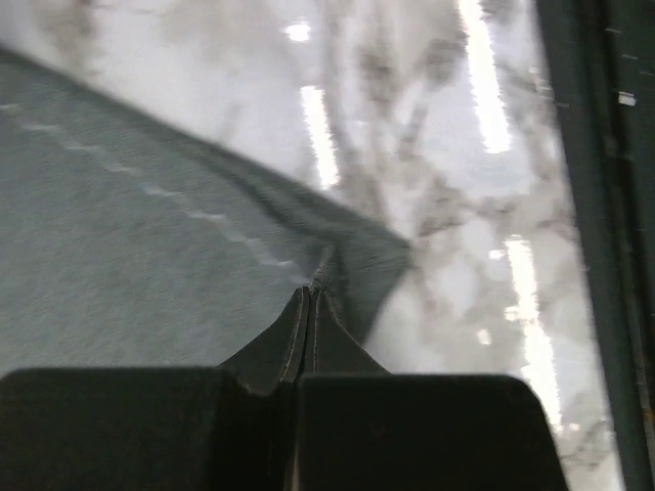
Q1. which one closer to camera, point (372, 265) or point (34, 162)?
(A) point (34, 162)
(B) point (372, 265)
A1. (B) point (372, 265)

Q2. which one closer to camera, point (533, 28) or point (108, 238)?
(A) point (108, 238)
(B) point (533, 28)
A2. (B) point (533, 28)

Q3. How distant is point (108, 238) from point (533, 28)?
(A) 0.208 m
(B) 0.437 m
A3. (A) 0.208 m

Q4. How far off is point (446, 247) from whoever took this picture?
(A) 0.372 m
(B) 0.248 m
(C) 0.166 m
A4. (C) 0.166 m

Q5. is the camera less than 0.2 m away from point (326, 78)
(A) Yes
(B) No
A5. (A) Yes

